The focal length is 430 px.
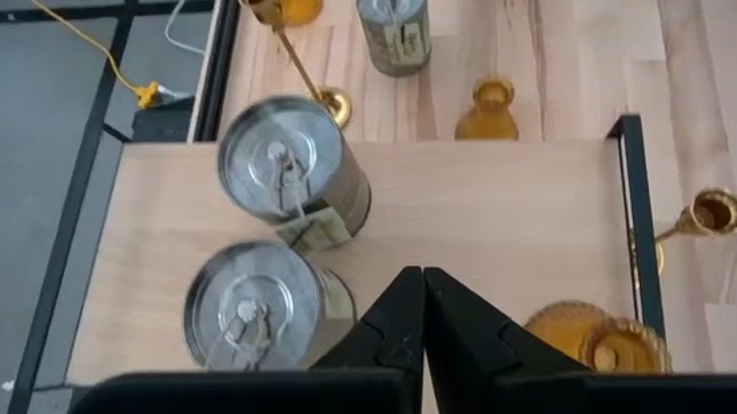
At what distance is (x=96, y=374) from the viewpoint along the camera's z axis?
12.76 inches

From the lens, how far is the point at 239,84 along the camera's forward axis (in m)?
0.564

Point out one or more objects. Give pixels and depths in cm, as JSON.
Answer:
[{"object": "amber holder", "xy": [596, 342], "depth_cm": 19.5}]

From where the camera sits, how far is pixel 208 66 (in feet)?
1.851

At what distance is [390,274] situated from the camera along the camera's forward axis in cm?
31.3

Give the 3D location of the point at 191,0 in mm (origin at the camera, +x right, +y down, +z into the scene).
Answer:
(-718, -838, 1788)

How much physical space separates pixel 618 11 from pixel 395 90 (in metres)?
0.279

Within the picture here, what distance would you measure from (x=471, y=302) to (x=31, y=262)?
189.8 cm

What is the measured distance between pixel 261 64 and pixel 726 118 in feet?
1.782

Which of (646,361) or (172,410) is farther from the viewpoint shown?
(646,361)

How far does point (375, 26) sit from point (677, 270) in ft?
1.280

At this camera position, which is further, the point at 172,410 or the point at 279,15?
the point at 279,15

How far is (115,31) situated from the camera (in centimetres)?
180.5

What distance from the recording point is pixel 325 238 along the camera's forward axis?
0.876ft

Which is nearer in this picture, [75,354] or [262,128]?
[262,128]

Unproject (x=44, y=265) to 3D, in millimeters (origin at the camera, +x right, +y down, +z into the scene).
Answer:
(-1124, 203, 1528)

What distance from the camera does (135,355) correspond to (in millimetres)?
323

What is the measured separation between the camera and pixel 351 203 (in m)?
0.284
